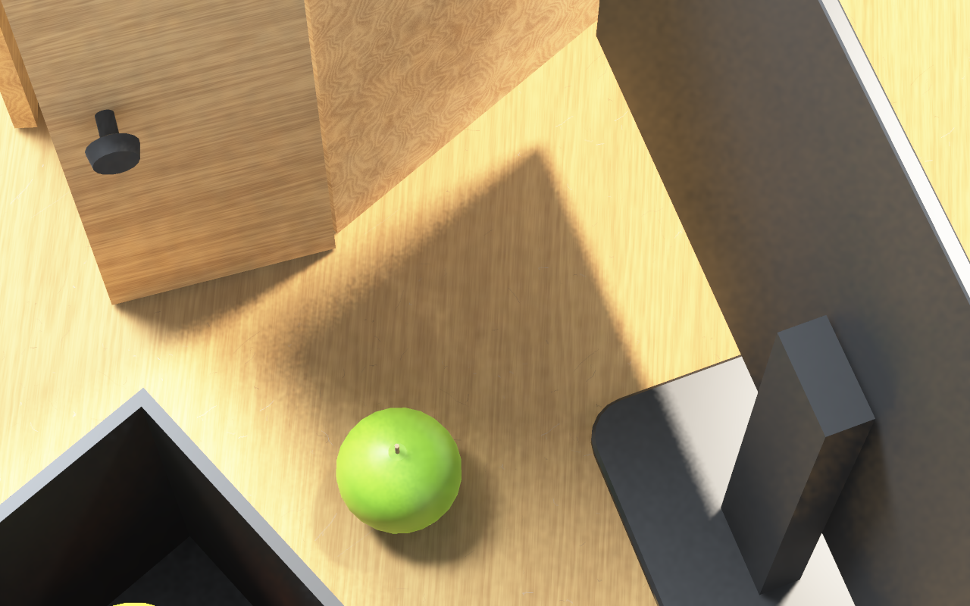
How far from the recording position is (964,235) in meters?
1.438

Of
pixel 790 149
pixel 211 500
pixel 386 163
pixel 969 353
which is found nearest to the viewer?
pixel 969 353

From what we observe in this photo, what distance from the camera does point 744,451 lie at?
1.257m

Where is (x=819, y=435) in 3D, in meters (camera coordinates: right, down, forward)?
(0.154, 0.061, 1.101)

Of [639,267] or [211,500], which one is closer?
[211,500]

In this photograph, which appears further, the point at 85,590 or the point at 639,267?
the point at 639,267

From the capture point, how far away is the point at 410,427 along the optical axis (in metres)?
1.324

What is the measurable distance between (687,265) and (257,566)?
355mm

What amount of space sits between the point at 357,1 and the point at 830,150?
0.298 meters

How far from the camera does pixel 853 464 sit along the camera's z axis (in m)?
1.157

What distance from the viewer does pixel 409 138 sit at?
140.8cm

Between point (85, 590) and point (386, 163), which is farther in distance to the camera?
point (386, 163)

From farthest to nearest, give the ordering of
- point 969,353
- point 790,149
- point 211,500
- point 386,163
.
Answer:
point 386,163 > point 211,500 > point 790,149 > point 969,353

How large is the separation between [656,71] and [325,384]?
0.281 m

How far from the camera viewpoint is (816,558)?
1.350 meters

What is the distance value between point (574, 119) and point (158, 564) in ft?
1.220

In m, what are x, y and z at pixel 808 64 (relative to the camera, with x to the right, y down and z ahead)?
(0.138, -0.102, 1.019)

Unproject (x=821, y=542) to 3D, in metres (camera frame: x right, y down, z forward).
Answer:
(0.190, 0.136, 1.354)

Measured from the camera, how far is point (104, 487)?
120.5 cm

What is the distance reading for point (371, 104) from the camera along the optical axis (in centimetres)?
133.0

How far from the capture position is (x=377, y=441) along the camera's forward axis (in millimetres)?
1319

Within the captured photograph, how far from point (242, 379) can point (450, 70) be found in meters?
0.218

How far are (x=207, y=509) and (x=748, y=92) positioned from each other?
1.150ft
